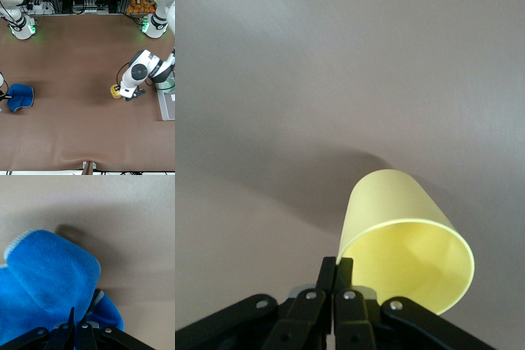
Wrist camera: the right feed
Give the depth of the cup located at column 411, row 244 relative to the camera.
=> Depth: 22 centimeters.
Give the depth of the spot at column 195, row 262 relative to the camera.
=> Depth: 29 centimeters.
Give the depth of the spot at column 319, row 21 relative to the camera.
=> Depth: 22 centimeters.
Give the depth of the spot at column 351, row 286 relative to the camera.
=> Depth: 13 centimeters.
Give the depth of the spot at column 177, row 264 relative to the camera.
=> Depth: 29 centimeters.
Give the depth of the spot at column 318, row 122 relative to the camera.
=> Depth: 24 centimeters.
